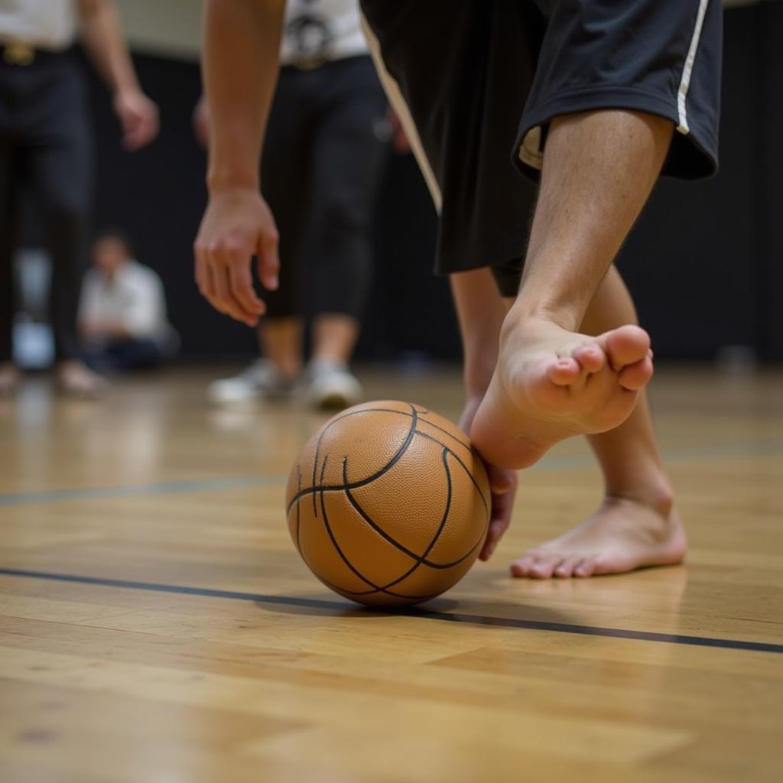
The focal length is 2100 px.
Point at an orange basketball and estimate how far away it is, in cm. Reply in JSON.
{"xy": [388, 503], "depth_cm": 260.4}
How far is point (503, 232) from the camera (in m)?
2.893
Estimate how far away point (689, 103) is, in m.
2.675
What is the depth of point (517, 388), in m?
2.544
